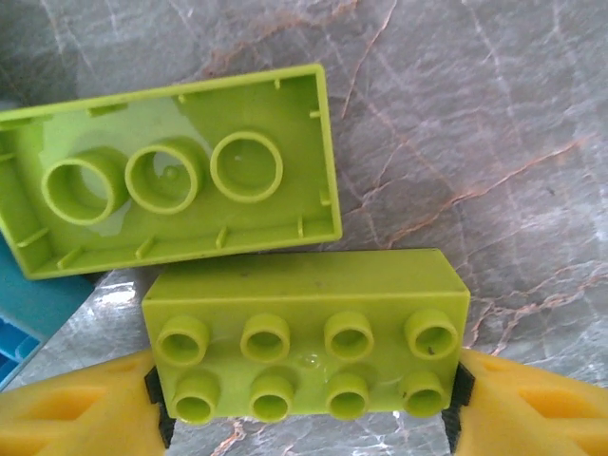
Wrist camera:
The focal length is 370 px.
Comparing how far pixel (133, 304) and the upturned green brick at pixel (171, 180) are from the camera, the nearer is the upturned green brick at pixel (171, 180).
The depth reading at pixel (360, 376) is 8 cm.
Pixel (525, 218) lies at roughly 9 cm from the camera.
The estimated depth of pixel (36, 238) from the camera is 7 cm.
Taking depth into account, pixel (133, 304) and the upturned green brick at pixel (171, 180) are 4 cm apart.
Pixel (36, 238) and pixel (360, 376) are 7 cm apart.
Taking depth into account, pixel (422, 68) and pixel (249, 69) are 3 cm apart.
